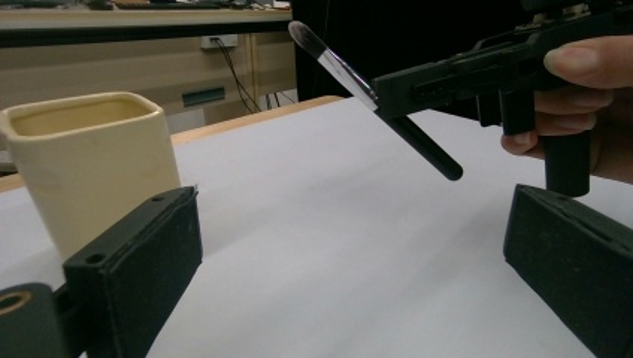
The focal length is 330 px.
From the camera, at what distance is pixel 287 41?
173.7 centimetres

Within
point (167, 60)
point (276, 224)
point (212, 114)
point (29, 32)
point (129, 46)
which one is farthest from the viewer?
point (212, 114)

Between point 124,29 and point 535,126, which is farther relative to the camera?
point 124,29

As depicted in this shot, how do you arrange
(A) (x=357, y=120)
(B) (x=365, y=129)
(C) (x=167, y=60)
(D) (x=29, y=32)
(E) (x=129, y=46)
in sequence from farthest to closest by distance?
(C) (x=167, y=60)
(E) (x=129, y=46)
(D) (x=29, y=32)
(A) (x=357, y=120)
(B) (x=365, y=129)

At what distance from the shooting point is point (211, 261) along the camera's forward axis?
24.5 cm

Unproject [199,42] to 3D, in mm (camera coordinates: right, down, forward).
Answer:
(-515, -597, 1408)

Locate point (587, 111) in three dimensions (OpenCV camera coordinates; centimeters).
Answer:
(15.0, -3.8, 17.8)

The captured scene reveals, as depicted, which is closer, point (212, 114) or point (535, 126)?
point (535, 126)

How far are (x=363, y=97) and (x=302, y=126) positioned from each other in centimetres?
32.2

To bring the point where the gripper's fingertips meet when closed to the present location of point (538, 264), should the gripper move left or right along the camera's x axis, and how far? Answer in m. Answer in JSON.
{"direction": "right", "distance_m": 0.046}

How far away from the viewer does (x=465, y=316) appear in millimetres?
204

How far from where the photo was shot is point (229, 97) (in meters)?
1.645

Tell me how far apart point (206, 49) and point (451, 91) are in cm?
149.2

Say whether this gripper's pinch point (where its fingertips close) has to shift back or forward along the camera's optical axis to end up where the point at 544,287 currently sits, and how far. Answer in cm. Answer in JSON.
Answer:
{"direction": "back", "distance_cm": 3.5}

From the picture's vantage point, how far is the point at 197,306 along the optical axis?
209mm

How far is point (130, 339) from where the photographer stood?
0.061m

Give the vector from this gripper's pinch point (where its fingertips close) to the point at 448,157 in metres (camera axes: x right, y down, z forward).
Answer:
(0.074, -0.021, 0.093)

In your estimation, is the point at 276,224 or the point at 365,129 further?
the point at 365,129

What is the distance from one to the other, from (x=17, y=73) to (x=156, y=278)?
56.18 inches

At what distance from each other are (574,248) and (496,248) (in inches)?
8.50

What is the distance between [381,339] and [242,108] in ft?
5.524

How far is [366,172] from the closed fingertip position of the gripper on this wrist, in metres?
0.268

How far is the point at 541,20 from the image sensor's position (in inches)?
7.41

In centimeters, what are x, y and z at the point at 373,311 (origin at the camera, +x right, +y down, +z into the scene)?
(3.6, 8.5, 20.8)

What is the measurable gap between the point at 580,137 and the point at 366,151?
0.825 ft

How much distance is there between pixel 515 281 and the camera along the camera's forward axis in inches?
9.08

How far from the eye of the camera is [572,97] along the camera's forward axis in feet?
0.578
